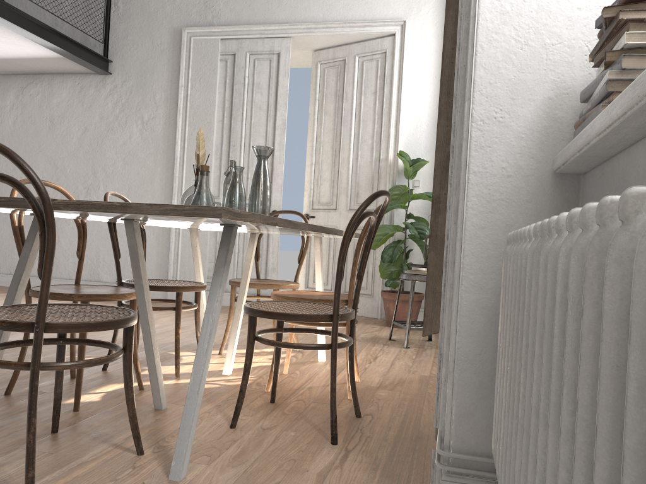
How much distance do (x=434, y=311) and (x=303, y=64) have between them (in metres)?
5.24

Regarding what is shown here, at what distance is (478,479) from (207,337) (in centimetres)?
87

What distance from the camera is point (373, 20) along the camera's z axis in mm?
5542

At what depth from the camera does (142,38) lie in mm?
6131

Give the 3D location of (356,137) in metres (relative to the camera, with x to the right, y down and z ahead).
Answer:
(0.34, -1.13, 5.76)

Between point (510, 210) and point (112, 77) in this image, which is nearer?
point (510, 210)

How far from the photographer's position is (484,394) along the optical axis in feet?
4.62

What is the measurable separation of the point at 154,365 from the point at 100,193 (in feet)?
15.0

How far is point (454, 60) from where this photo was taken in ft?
6.74

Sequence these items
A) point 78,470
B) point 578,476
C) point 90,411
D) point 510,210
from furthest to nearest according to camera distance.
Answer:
point 90,411
point 78,470
point 510,210
point 578,476

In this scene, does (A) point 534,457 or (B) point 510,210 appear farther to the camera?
(B) point 510,210

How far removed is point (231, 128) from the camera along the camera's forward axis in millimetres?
5896

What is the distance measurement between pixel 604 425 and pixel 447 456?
1.11 metres

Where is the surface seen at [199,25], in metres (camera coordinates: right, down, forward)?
(-1.32, -2.37, 5.98)

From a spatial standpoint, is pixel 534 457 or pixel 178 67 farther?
pixel 178 67

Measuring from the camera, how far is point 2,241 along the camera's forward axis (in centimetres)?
653

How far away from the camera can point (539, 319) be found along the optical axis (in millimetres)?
692

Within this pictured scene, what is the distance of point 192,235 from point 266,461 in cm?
175

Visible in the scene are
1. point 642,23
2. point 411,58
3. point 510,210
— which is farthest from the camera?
point 411,58

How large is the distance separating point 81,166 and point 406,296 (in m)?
3.96

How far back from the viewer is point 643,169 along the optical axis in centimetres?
91

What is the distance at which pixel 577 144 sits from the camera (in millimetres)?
1094

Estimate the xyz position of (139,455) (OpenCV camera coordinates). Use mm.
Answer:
(-581, 659, 1767)
